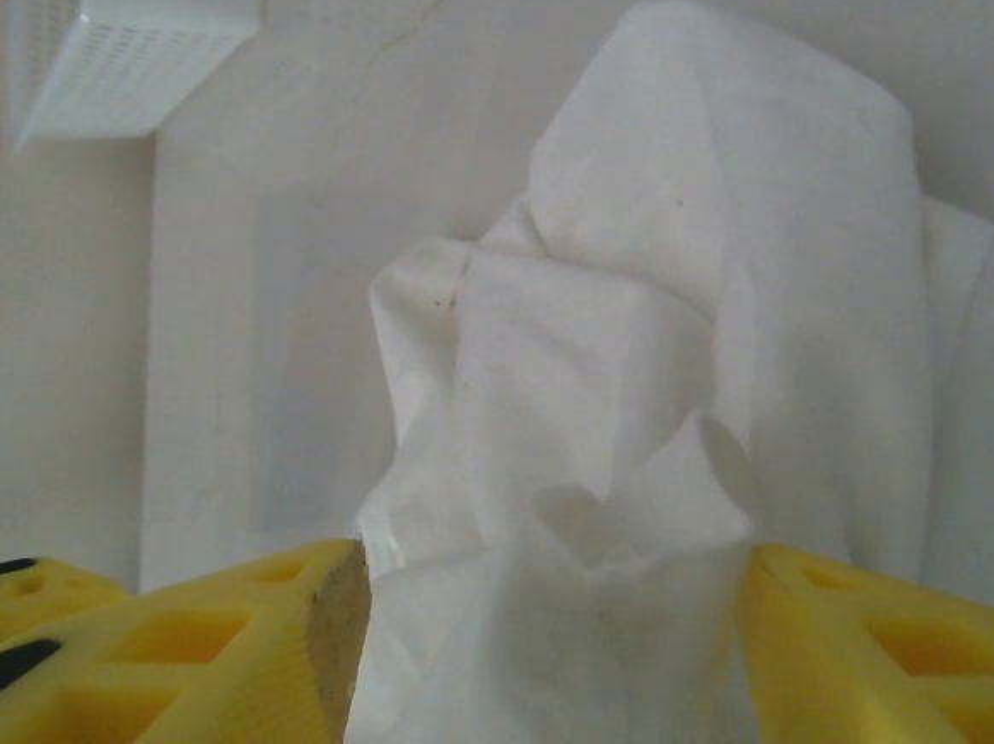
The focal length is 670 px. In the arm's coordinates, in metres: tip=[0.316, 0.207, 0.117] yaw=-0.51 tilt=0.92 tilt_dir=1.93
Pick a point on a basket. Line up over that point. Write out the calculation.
Basket: at (127, 14)
Going straight down, the gripper lands at: (553, 574)
Gap right in the picture ~ -0.352 m
Gap up in the picture ~ 0.232 m
Picture right, in the arm's axes = (cos(yaw), sin(yaw)) = (cos(-0.51), sin(-0.51)) = (0.873, -0.488)
Picture up, in the arm's axes = (-sin(yaw), cos(yaw)) = (0.488, 0.873)
Move = gap right * picture right + gap up * picture up = -0.352 * (0.873, -0.488) + 0.232 * (0.488, 0.873) = (-0.194, 0.374) m
Target = tip + move = (0.316, 0.207) + (-0.194, 0.374) = (0.122, 0.581) m
Length of the move = sqrt((-0.194)**2 + 0.374**2) = 0.421 m
Lined up before the move (within 0.02 m)? 0.421 >= 0.02, so no
